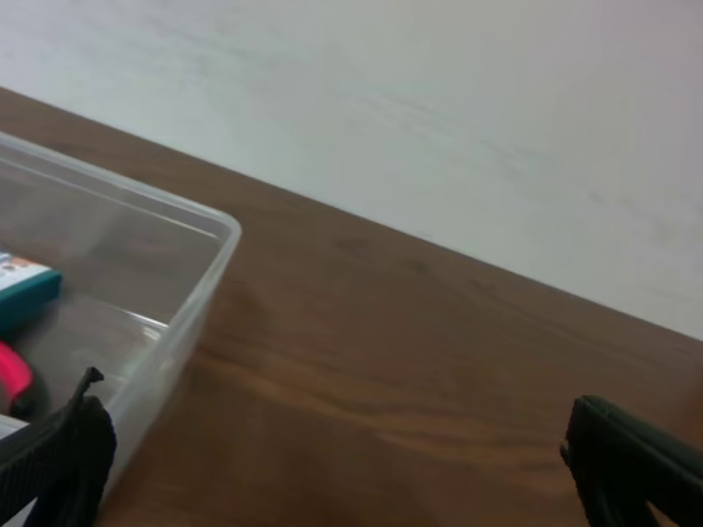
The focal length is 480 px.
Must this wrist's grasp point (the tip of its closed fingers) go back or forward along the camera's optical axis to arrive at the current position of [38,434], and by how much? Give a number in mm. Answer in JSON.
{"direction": "back", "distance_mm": 23}

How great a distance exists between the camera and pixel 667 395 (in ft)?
1.67

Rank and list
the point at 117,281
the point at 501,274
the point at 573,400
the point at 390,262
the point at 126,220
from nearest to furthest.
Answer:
the point at 126,220
the point at 117,281
the point at 573,400
the point at 390,262
the point at 501,274

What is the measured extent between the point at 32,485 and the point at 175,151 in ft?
1.91

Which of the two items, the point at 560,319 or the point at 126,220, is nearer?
the point at 126,220

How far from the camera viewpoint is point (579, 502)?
1.109 feet

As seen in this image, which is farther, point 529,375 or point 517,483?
point 529,375

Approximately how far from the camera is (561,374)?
1.548 ft

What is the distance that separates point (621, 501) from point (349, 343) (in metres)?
0.32

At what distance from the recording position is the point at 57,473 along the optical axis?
76 millimetres

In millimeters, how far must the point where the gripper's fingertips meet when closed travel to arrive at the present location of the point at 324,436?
229

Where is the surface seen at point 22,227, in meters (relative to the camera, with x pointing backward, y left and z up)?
(-0.319, 0.228, 0.025)

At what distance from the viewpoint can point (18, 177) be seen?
29.9 cm

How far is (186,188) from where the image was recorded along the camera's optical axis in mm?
527

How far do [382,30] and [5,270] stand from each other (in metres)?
0.42

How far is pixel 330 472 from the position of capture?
28.8 cm

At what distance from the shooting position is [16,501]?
0.07 meters

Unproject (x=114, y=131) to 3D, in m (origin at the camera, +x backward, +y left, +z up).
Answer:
(-0.588, 0.299, 0.168)

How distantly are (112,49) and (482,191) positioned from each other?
0.48 m

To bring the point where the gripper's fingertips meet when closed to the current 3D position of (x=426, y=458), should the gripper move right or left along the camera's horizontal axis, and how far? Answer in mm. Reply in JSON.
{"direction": "right", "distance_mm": 54}

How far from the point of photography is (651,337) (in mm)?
616

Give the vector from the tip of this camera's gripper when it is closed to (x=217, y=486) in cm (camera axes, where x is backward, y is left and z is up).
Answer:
(-16.1, 7.0, -8.7)

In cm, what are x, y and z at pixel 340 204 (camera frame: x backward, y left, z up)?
(-61.6, 1.5, 7.7)

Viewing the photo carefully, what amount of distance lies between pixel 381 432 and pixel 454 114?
14.77 inches

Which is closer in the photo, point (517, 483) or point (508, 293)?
point (517, 483)

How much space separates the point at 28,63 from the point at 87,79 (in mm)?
75

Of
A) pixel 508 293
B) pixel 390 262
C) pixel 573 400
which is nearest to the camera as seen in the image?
pixel 573 400
